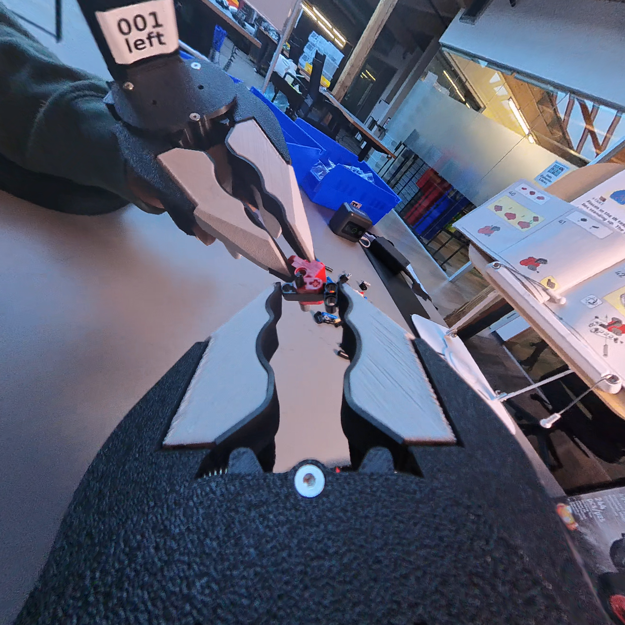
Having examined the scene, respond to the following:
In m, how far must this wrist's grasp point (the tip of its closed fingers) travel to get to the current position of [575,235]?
0.436

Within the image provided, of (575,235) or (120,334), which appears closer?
(120,334)

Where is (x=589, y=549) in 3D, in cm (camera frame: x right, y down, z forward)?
(33.1, 28.4, 31.4)

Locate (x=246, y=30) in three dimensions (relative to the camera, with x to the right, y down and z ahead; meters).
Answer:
(-0.525, -2.242, 2.086)

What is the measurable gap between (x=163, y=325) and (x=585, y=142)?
529.2 cm

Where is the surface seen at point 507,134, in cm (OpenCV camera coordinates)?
(279.4, -254.6, 376.0)

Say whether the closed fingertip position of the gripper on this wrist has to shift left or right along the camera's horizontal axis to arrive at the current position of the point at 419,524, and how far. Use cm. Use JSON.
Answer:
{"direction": "right", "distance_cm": 1.9}

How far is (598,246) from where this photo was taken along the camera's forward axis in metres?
0.352

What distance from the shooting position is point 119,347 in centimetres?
18.9

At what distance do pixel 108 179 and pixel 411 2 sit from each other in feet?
25.493

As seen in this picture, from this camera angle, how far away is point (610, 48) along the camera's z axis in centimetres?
290.9

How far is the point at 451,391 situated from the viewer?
0.075m

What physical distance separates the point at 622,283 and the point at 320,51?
6042mm

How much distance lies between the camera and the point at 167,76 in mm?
162

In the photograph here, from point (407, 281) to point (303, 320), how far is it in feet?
1.370

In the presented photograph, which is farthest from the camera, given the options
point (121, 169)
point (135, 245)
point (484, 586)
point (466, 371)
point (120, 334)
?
point (466, 371)

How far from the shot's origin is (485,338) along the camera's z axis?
316.8cm

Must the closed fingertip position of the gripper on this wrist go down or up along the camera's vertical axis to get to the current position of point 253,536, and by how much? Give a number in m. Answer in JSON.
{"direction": "down", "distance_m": 0.052}

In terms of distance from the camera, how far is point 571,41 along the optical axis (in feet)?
10.458

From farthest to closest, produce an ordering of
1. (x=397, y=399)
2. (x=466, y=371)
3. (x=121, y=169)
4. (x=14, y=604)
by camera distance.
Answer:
(x=466, y=371), (x=121, y=169), (x=14, y=604), (x=397, y=399)

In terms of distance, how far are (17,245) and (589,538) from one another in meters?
0.653

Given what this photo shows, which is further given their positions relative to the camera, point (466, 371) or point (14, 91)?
point (466, 371)

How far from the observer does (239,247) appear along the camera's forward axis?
0.482ft

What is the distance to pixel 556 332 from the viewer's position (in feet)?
1.132

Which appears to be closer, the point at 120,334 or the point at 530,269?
the point at 120,334

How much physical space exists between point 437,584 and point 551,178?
15.697ft

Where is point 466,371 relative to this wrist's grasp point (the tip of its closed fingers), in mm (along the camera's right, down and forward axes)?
(279, 121, 323)
